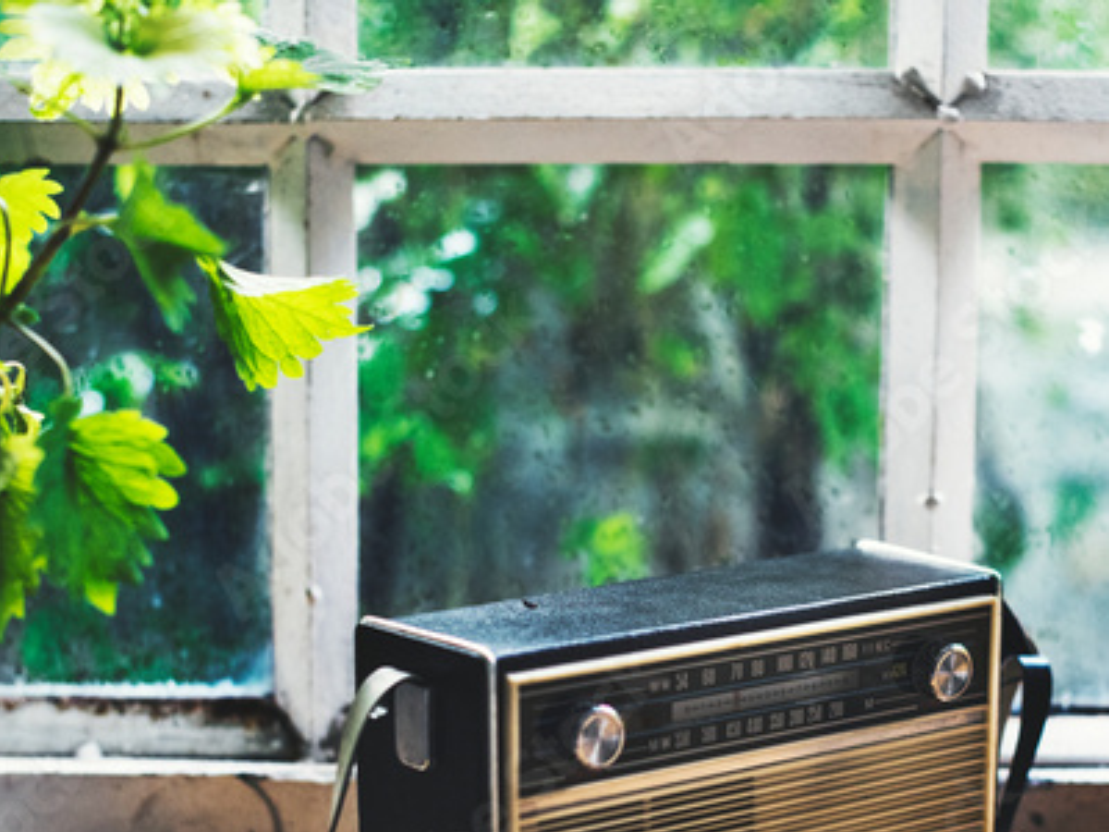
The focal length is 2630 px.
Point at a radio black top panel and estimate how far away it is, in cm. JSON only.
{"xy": [705, 603], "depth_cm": 108.3}
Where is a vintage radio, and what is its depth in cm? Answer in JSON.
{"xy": [675, 805], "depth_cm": 104.9}
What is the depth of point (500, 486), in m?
1.294
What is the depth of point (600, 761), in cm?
102.5
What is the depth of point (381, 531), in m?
1.299
